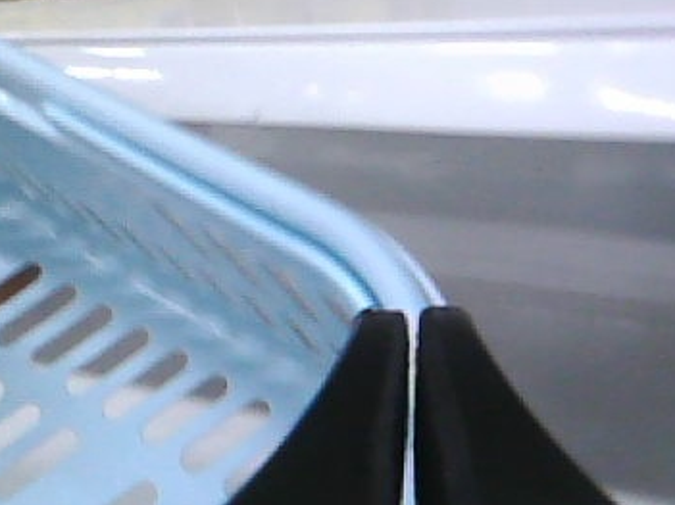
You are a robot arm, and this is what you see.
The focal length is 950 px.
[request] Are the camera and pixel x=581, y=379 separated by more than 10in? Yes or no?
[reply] Yes
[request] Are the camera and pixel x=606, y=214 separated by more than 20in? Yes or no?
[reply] Yes
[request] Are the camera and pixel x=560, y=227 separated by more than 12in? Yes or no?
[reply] Yes
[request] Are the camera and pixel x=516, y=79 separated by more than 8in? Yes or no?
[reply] Yes
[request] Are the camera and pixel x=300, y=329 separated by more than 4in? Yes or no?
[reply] Yes
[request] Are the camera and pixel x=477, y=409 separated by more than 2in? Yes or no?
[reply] Yes
